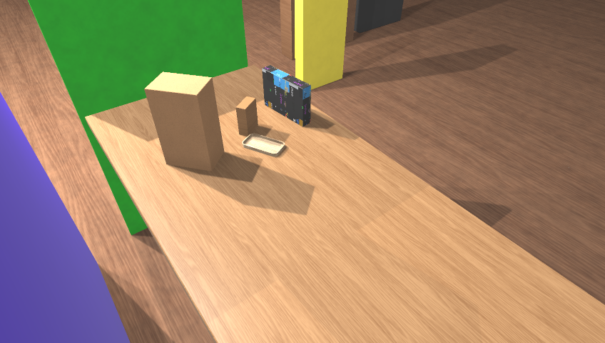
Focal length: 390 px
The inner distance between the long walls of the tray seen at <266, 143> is 54 millimeters.
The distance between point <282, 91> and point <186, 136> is 326 millimeters.
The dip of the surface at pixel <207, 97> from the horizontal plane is 90°.
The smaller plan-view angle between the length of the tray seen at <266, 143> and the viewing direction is 64°.
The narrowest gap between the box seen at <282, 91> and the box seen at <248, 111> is 86 millimeters.
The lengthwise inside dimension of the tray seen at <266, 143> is 105 millimeters.
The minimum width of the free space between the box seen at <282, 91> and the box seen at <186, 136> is 229 millimeters.
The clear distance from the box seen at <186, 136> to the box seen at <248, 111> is 83 millimeters.
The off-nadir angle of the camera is 49°.
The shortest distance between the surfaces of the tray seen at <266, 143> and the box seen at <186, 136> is 51 millimeters.
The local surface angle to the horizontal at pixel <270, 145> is 1°.
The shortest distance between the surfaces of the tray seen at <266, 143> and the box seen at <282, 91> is 100 millimeters.
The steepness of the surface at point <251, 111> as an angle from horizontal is 90°.
